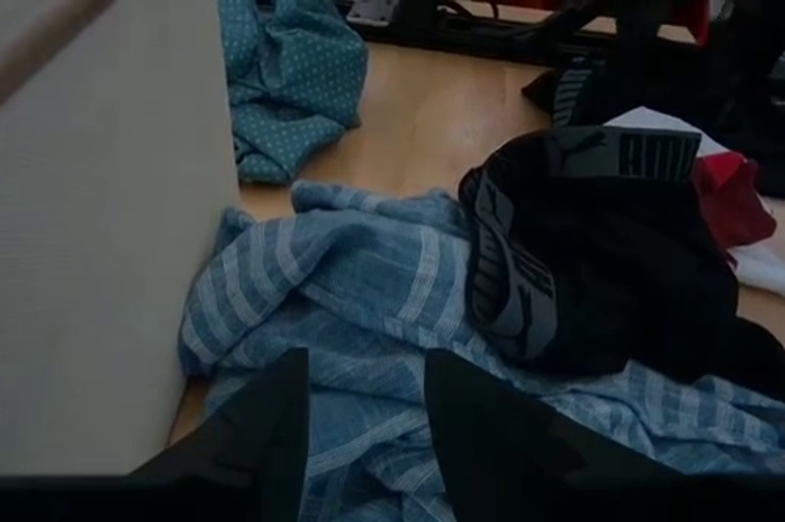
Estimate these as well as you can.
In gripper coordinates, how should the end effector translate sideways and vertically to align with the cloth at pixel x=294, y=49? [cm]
3.7 cm to the left / 9.8 cm up.
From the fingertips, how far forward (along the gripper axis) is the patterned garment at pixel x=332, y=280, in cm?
Around 10.8 cm.
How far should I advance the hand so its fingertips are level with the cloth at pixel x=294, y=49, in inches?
Around 14.4 in.
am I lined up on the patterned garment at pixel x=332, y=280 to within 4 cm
Yes.
